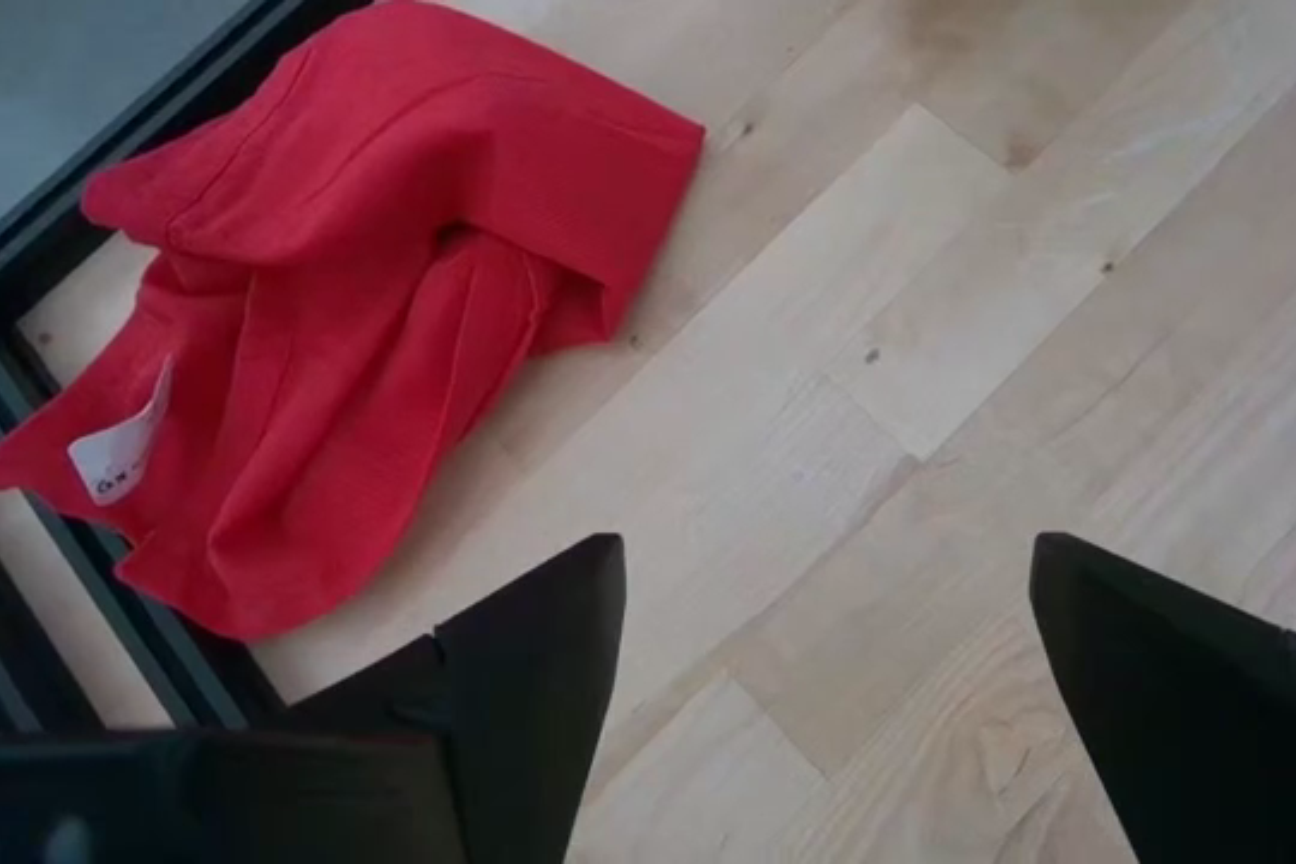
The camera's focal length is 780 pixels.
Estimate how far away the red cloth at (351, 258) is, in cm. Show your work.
Actual span ≈ 22.3 cm
Edge pixels: (93, 520), (555, 52)
Apparent span = √((555 − 93)² + (520 − 52)²) = 658 px
Distance = focal length × actual span / apparent span = 780 × 22.3 / 658 = 26.4 cm
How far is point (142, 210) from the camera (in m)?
0.24
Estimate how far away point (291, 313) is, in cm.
26.5
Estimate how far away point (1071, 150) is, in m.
0.27
